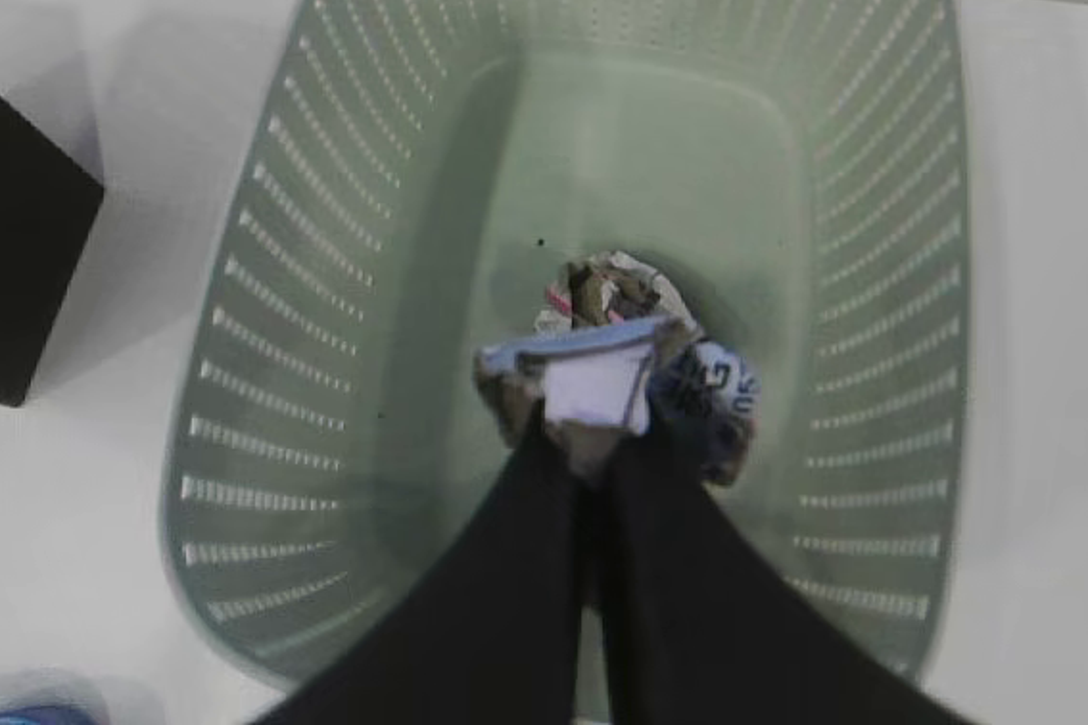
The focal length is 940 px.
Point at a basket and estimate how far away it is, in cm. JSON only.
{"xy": [551, 58], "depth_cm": 31.8}
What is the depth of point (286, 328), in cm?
23.1
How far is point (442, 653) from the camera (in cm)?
6.7
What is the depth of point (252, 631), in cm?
17.8
